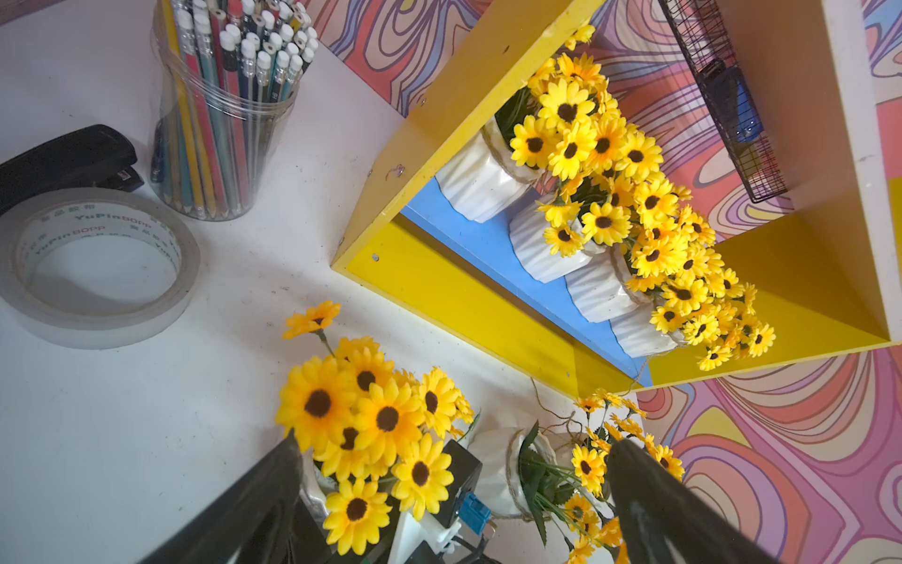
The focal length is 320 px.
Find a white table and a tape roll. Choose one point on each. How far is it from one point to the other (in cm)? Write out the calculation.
White table: pixel (122, 416), depth ≈ 22.3 cm
Tape roll: pixel (104, 328), depth ≈ 20.2 cm
Gap across the image ≈ 6.2 cm
Depth gap = 22.3 − 20.2 = 2.1 cm
Total distance = √(gap across the image² + depth gap²) = √(6.2² + 2.1²) = 6.5 cm
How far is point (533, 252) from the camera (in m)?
0.359
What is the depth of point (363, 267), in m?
0.387
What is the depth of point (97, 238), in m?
0.245
